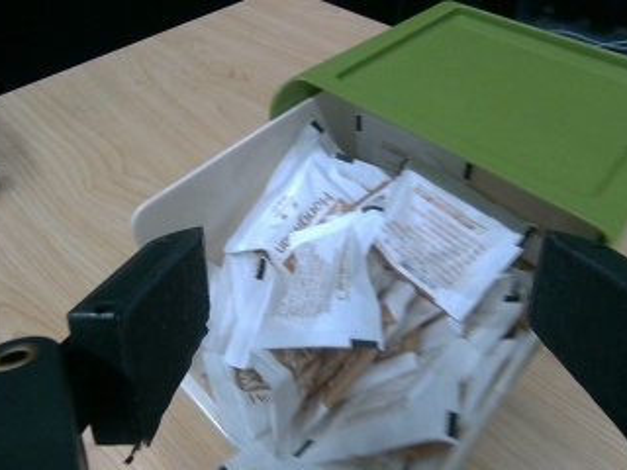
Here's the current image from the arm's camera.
The Euclidean distance from the packets at pixel (343, 284) to the spot at pixel (606, 318) measures 9.5 cm.
The green lid at pixel (508, 93) and the spot at pixel (584, 308) are 13.7 cm apart.
Comparing the green lid at pixel (508, 93) with the spot at pixel (584, 308), the object at greater depth is the green lid at pixel (508, 93).
The packets at pixel (343, 284) sits 15.9 cm from the camera.
Seen from the camera, the spot at pixel (379, 384) lies at a depth of 15.7 cm.
Depth-wise, of the spot at pixel (606, 318) and the spot at pixel (463, 349), the nearer is the spot at pixel (606, 318).
Of the spot at pixel (251, 433) and the spot at pixel (57, 337), the more remote from the camera is the spot at pixel (57, 337).
Relative to the camera, the spot at pixel (337, 87) sits at a depth of 18.4 cm.
